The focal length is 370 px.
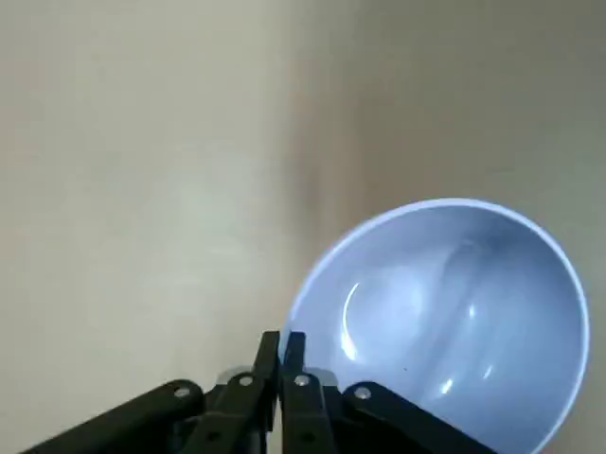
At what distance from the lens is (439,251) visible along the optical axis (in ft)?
0.568

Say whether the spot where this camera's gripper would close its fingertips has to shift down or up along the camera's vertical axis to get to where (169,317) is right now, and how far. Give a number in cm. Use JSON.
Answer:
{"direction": "down", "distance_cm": 2.2}

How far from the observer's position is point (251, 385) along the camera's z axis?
10.7cm

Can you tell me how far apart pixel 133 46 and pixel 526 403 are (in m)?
0.319

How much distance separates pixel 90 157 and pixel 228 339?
0.183 meters

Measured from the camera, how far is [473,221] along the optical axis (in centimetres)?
15.3

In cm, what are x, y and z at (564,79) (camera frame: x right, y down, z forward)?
(17.7, -10.4, 24.8)

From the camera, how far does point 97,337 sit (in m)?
0.323

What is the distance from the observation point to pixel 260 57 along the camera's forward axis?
0.833ft

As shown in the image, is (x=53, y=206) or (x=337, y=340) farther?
(x=53, y=206)

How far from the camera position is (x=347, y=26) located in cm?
24.6

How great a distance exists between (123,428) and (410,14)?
0.271 meters

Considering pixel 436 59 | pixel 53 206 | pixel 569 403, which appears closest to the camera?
pixel 569 403

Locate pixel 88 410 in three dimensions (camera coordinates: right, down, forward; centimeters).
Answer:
(-20.8, 17.2, 35.0)

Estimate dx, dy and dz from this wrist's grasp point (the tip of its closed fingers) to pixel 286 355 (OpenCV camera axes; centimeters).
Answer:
(0.2, -0.7, -2.7)

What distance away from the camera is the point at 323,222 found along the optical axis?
0.285m

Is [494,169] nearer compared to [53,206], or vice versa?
[494,169]

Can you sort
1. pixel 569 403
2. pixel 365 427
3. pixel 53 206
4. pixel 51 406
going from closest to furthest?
pixel 365 427
pixel 569 403
pixel 53 206
pixel 51 406

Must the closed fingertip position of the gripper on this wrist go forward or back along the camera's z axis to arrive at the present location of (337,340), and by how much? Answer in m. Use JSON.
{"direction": "forward", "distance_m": 0.032}

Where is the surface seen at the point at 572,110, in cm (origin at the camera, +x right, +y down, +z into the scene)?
(18.6, -8.5, 25.3)

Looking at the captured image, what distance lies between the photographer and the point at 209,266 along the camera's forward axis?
0.298 m

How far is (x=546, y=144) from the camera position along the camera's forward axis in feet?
0.855

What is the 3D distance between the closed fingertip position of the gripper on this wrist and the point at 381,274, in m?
0.060

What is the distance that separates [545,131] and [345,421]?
257mm

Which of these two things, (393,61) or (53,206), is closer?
(393,61)

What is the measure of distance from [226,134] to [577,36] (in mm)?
245

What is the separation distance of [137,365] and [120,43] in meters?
0.265
